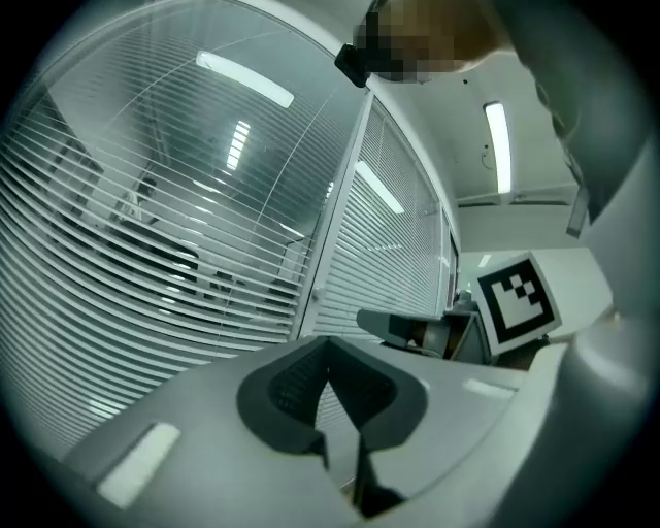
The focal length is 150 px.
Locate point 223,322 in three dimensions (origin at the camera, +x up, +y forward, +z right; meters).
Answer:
(-0.115, 0.256, -0.208)

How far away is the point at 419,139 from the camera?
45.18 inches

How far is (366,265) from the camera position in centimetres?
54.1

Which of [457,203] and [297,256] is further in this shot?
[457,203]

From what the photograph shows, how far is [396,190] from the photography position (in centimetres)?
73.7

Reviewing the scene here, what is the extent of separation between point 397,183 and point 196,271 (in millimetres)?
924

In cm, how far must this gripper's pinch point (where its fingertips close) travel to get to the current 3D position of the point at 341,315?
36.0

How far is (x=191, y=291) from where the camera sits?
229 millimetres

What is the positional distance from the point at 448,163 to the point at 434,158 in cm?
91.2

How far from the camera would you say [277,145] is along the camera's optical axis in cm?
33.7

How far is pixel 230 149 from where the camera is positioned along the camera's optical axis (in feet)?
0.868

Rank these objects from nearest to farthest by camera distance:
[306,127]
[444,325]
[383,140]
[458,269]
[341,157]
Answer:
[444,325]
[306,127]
[341,157]
[383,140]
[458,269]

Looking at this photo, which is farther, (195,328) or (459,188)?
(459,188)

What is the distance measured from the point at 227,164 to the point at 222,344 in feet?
1.223

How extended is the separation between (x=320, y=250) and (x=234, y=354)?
0.305 m

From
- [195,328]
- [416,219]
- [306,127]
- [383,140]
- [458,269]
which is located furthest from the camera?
[458,269]

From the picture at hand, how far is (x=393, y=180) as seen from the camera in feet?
2.379

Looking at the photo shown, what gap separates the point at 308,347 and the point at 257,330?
0.914 feet

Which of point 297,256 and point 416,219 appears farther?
point 416,219

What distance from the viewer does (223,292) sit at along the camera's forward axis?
264 millimetres

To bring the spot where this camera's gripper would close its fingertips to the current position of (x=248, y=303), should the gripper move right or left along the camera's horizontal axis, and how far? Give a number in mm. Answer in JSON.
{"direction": "left", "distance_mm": 175}

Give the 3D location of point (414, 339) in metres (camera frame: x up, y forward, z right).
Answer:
(-0.070, 0.122, 0.075)

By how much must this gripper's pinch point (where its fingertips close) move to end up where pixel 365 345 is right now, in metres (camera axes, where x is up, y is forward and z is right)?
(0.003, -0.023, 0.013)

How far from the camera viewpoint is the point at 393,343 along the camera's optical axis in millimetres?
135

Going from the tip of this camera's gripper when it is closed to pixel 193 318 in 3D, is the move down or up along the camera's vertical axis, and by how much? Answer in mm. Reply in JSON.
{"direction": "down", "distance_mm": 50}

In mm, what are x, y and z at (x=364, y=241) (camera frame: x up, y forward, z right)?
(75, 541, 120)

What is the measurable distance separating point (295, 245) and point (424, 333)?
31.9 centimetres
